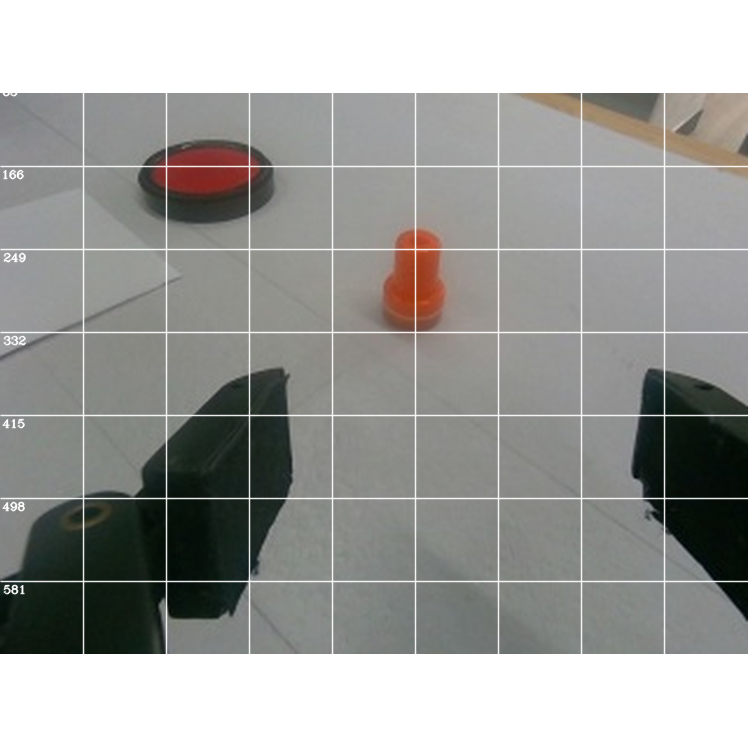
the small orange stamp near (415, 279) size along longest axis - 4.0 centimetres
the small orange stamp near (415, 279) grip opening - 2.4 centimetres
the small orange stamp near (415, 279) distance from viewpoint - 19.9 centimetres
